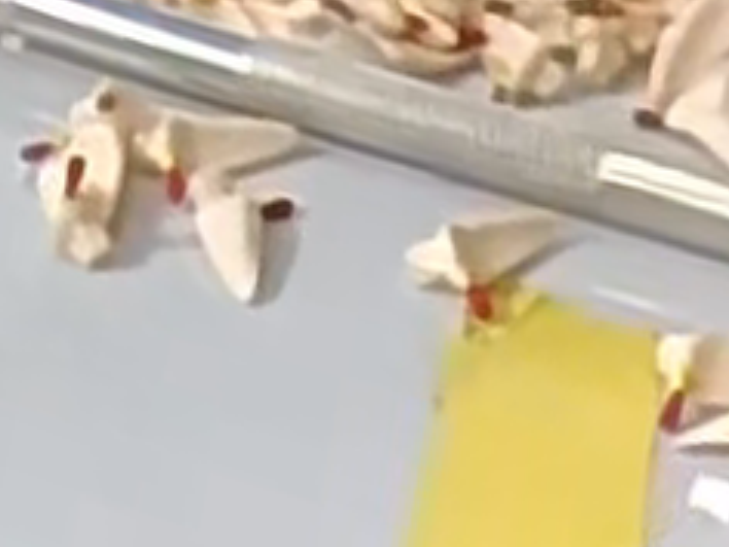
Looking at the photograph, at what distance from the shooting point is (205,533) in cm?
20.6

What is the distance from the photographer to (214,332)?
0.753 ft

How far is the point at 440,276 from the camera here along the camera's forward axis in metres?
0.23

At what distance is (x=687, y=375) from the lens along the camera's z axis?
0.22m

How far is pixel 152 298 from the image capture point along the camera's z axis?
0.765ft

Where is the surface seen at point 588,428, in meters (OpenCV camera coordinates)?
(0.020, 0.014, 0.218)

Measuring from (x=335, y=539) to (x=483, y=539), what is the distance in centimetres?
1.2

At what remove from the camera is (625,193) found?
0.24 meters

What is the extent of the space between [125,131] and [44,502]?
52 millimetres

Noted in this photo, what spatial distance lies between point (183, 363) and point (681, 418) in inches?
1.81

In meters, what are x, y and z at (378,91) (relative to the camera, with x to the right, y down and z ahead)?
(0.001, -0.019, 0.251)

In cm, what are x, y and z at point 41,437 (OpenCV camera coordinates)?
(-2.9, 1.5, 21.5)

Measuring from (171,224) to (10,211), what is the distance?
0.02m

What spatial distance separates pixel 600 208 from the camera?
243 millimetres

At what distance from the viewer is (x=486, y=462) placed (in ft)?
0.70

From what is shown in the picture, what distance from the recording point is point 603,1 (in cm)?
27.1
